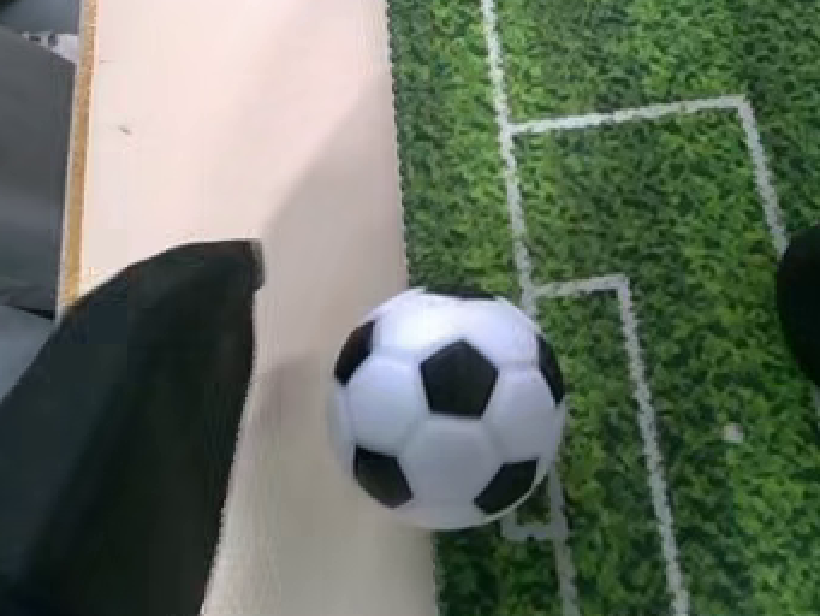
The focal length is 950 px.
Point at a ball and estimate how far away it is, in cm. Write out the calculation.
Position in the image: (450, 388)
Opposite edges: (330, 399), (564, 424)
Apparent span = √((564 − 330)² + (424 − 399)²) = 235 px
Physical span ≈ 2.2 cm
Distance = focal length × physical span ÷ apparent span = 950 × 2.2 ÷ 235 = 8.9 cm
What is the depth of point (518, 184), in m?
0.12
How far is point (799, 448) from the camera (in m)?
0.10
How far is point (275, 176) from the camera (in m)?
0.12
